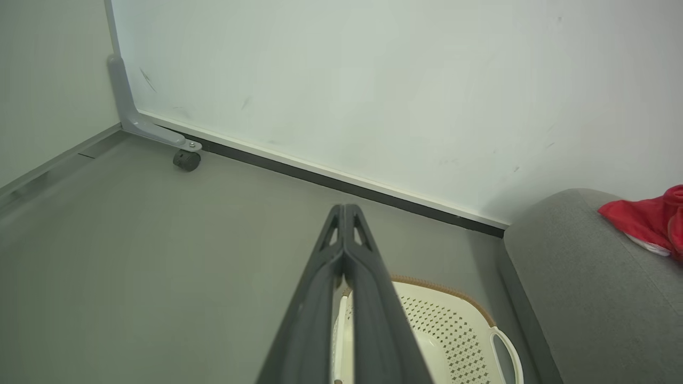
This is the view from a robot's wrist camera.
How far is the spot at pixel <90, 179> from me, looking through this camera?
~58.7 centimetres

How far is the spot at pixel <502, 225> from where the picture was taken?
~83.9 centimetres

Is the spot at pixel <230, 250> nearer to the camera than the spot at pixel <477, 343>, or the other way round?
the spot at pixel <477, 343>

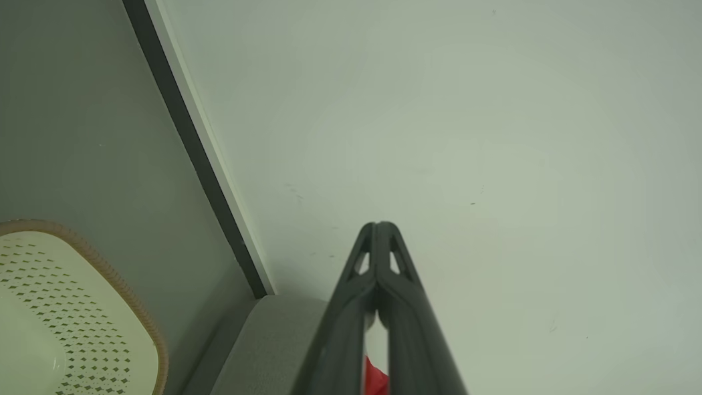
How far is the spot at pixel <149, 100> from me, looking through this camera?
~65.2 centimetres

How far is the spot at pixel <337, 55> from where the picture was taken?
~56.8 centimetres

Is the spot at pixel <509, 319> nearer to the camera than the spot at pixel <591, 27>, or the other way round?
the spot at pixel <591, 27>

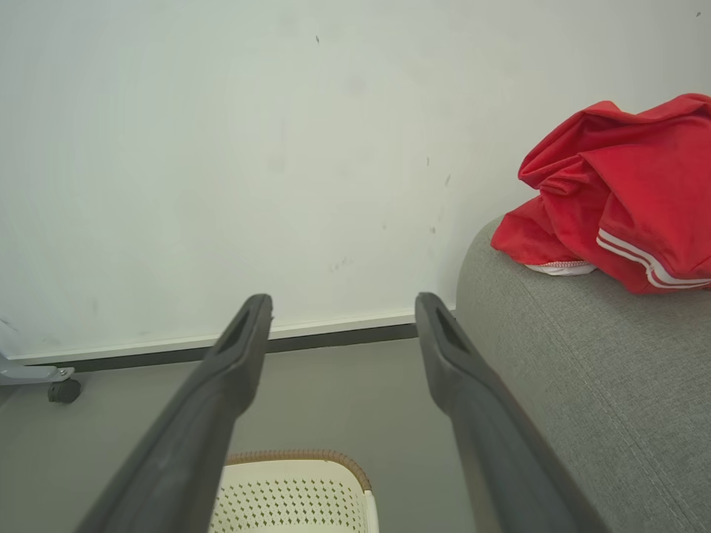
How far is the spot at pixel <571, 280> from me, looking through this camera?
~34.8 centimetres

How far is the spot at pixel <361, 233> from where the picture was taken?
~69.5 centimetres

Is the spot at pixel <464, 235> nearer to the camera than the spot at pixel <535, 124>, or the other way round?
the spot at pixel <535, 124>

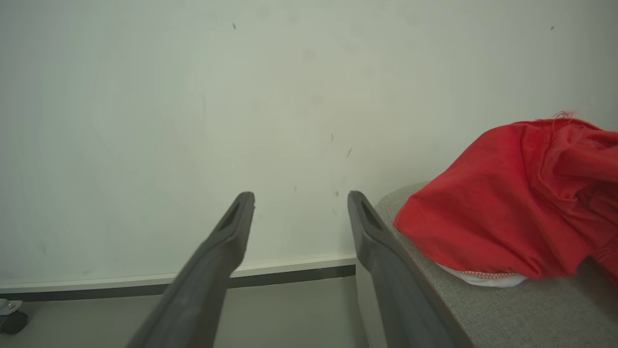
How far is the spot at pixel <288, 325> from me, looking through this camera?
~53.2 centimetres

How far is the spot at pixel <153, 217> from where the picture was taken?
~52.8 centimetres

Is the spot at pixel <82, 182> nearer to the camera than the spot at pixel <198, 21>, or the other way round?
the spot at pixel <198, 21>

